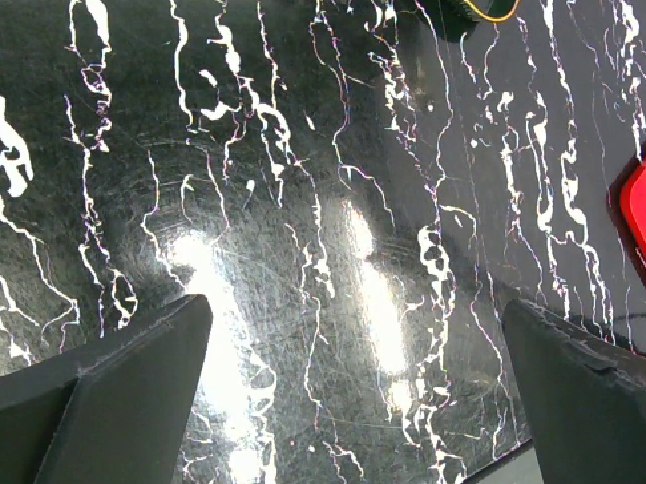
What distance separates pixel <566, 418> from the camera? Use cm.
~10.2 cm

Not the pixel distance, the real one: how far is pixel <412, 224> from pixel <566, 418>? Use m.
~0.282 m

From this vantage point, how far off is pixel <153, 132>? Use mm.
~301 mm

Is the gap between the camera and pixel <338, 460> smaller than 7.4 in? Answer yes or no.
no

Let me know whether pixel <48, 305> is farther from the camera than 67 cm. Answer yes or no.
no

